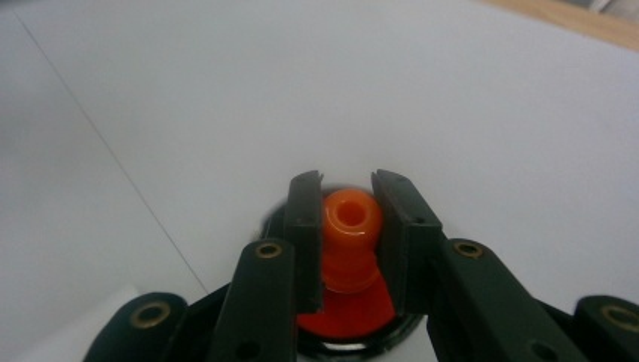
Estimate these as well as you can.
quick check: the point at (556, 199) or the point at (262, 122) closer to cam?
The point at (556, 199)
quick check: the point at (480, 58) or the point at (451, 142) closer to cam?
The point at (451, 142)
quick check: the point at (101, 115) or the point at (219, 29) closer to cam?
The point at (101, 115)
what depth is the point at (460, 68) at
21.3 centimetres
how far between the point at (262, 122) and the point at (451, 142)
10.3 centimetres
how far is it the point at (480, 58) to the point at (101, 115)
24.3 centimetres
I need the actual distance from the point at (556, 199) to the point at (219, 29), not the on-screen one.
24.6 centimetres
